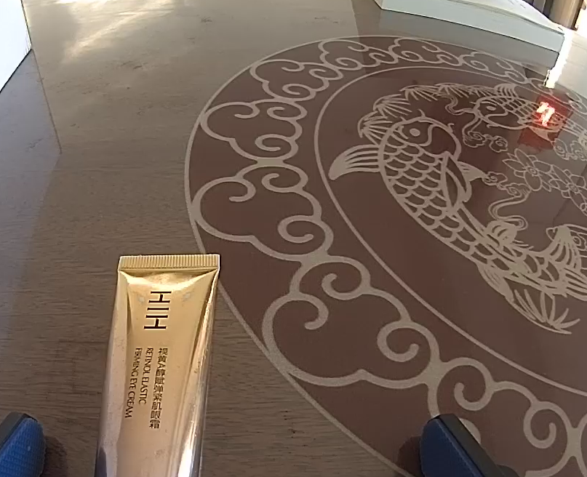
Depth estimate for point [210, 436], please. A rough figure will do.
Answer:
Roughly 4 inches from the viewpoint.
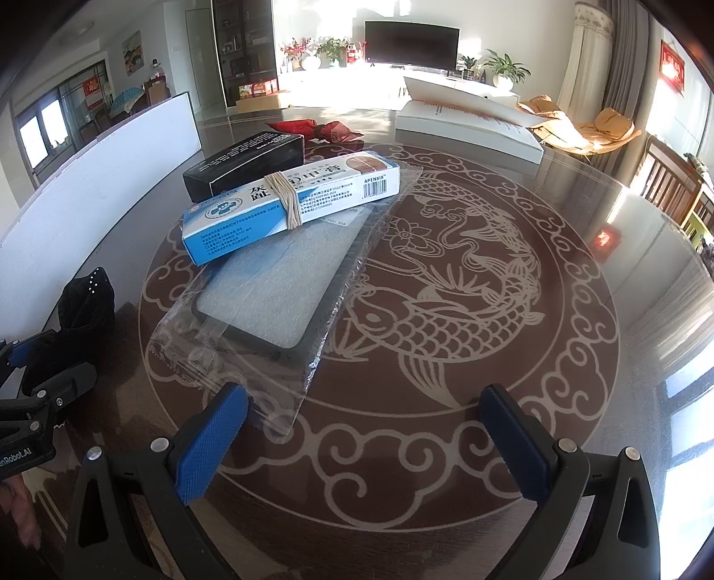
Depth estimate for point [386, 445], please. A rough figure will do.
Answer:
Roughly 4 inches from the viewpoint.
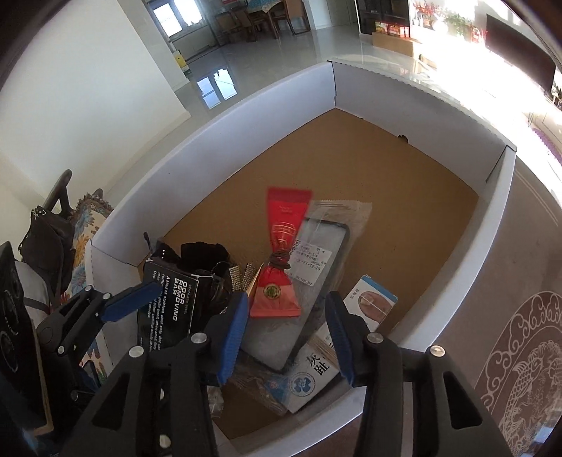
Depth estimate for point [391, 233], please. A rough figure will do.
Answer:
Roughly 9 inches from the viewpoint.
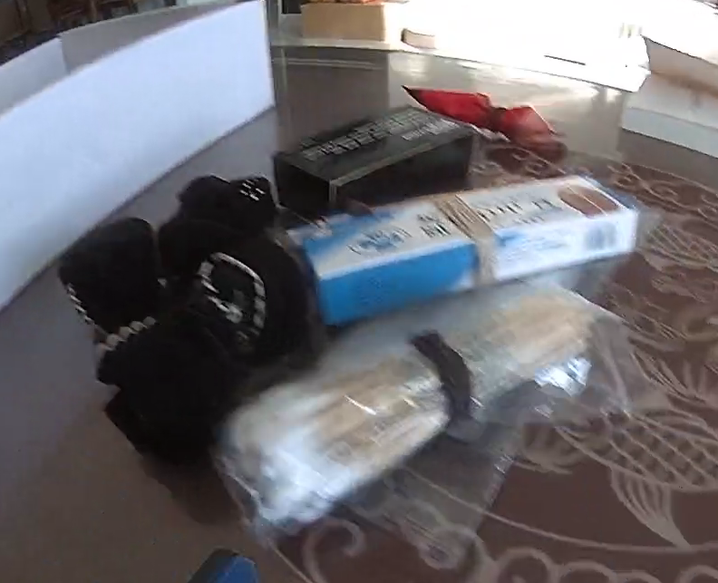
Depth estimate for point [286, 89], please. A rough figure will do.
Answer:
Roughly 20 inches from the viewpoint.
